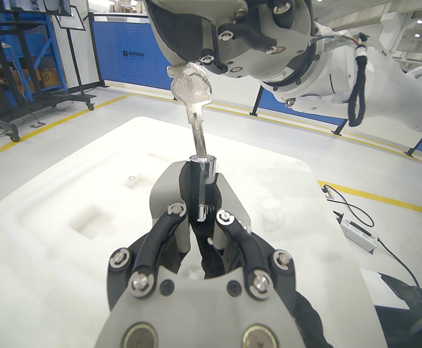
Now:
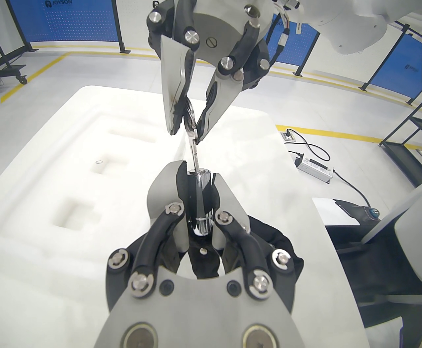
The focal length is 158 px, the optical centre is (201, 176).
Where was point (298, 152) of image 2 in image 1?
[336, 211]
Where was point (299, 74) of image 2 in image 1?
[338, 133]
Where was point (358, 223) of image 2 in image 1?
[407, 307]
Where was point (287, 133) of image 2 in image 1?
[324, 190]
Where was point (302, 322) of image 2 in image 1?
out of view
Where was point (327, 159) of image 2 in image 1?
[371, 224]
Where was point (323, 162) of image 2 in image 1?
[366, 227]
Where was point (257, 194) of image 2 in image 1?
[290, 247]
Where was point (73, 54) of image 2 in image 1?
[135, 95]
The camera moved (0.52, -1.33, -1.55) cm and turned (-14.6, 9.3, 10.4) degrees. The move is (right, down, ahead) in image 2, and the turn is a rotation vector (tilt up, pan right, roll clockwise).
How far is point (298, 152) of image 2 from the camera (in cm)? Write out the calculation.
Same point in image 1: (336, 211)
Lens distortion: too large to triangulate
Depth ≈ 135.5 cm
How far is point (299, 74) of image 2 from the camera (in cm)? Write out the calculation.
Same point in image 1: (338, 133)
Lens distortion: too large to triangulate
Depth ≈ 253.1 cm
